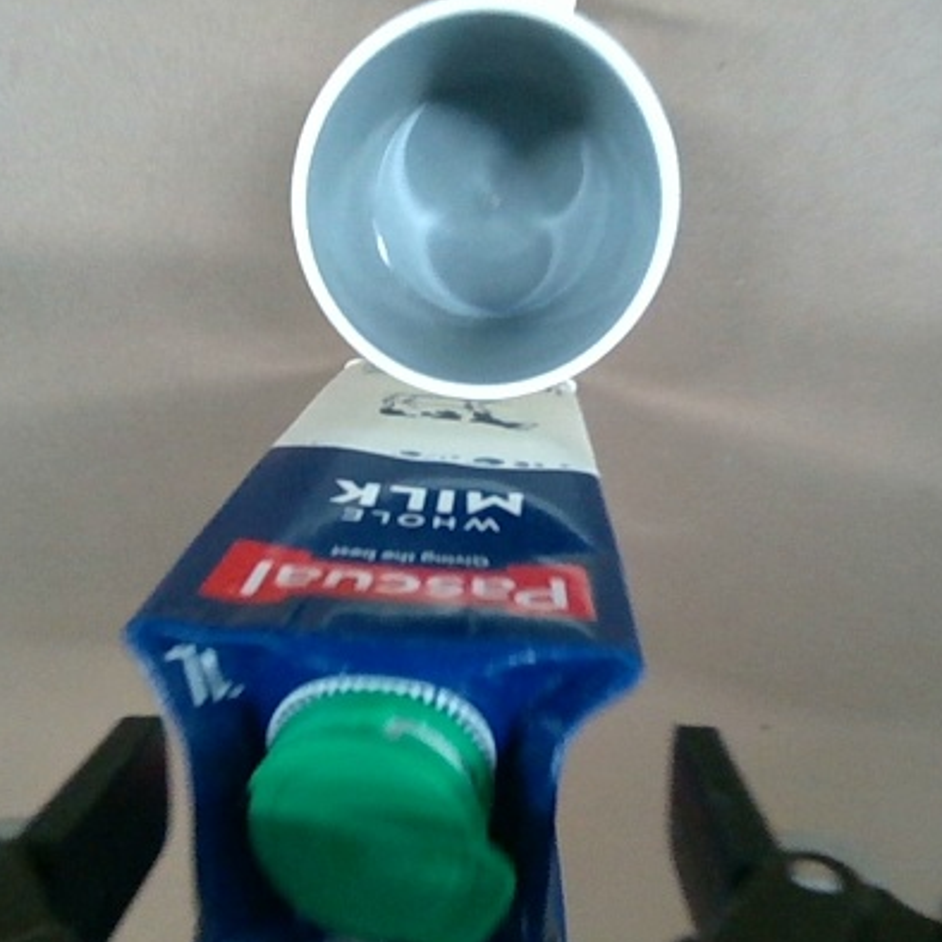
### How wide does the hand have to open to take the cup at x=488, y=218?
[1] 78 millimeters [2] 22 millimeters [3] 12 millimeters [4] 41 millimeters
[1]

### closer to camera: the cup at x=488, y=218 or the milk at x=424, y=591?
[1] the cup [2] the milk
[2]

